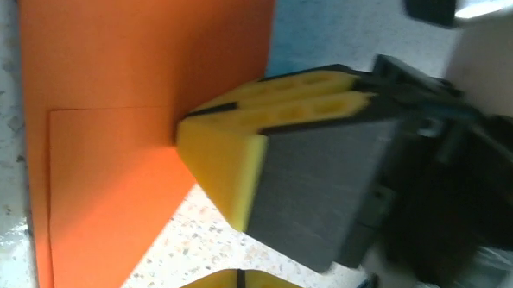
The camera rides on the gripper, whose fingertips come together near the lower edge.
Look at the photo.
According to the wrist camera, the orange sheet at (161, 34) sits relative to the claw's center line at 61 mm up.
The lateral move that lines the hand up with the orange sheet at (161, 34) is 27 mm to the left.
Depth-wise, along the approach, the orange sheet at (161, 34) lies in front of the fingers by 47 mm.
